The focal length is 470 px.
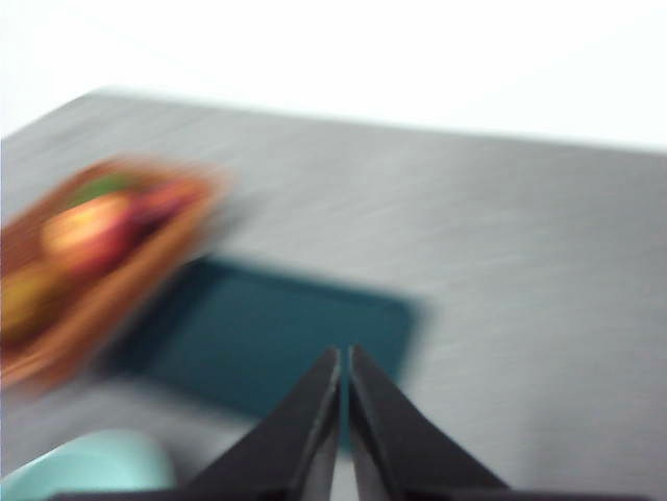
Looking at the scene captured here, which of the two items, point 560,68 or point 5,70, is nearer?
point 560,68

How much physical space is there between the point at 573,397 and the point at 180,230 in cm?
39.0

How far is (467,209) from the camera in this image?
571 mm

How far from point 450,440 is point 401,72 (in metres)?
0.682

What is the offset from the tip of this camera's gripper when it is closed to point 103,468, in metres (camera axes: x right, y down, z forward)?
(-0.172, 0.127, 0.215)

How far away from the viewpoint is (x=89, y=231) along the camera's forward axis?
1.554ft

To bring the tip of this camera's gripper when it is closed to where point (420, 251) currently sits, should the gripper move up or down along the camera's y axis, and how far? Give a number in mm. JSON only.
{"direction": "up", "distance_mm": 28}

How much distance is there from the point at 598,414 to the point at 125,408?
0.383 metres

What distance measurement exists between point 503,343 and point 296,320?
0.192 metres

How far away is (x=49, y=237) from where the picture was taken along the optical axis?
53.4cm

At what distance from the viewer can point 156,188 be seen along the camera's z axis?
52.3 cm

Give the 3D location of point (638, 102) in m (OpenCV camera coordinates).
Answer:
(0.376, -0.186, 0.599)

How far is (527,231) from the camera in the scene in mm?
533

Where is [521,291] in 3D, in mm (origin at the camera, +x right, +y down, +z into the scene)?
(178, 42, 466)

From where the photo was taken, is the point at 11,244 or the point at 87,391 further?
the point at 11,244

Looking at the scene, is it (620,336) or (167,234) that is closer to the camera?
(620,336)

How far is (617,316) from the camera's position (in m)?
0.434

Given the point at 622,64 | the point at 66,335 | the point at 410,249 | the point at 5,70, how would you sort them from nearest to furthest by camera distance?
1. the point at 66,335
2. the point at 410,249
3. the point at 622,64
4. the point at 5,70

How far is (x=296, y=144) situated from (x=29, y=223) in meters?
0.364

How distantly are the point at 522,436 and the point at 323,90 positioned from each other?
0.589 m

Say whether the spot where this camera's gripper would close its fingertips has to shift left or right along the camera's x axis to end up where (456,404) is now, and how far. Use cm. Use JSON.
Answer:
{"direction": "right", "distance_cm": 9.2}

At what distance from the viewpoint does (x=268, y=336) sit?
443mm

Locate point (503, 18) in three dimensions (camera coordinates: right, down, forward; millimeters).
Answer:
(205, -292, 597)

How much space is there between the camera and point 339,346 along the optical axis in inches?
16.86

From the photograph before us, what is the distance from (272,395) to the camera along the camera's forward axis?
39.5 cm

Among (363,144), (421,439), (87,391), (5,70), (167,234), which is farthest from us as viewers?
(5,70)

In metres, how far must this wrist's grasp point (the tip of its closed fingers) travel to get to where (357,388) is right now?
0.026
